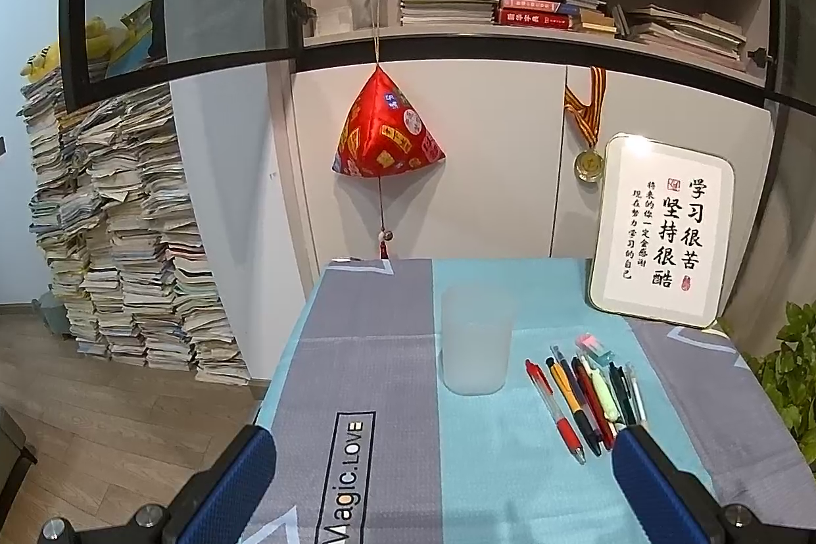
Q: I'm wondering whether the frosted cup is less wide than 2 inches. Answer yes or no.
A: No.
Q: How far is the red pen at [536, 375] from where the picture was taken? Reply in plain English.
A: Estimated at 16.5 inches.
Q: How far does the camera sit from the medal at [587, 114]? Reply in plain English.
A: Its depth is about 26.0 inches.
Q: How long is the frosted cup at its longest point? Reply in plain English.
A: Maybe 4.3 inches.
